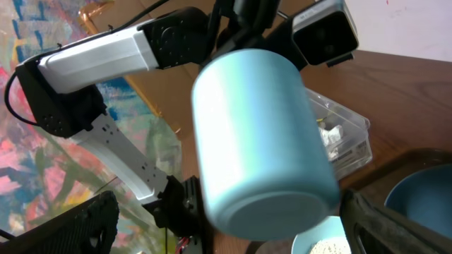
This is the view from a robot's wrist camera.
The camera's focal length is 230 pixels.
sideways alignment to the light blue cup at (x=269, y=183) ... right: 0.7 in
